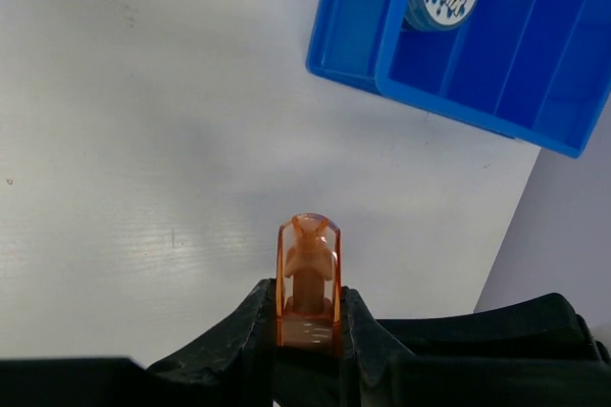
(1) Current distance from fingertips to the blue tray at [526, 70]? Reply in plain English.
Solution: Right now, the blue tray is 39.9 cm from the gripper tips.
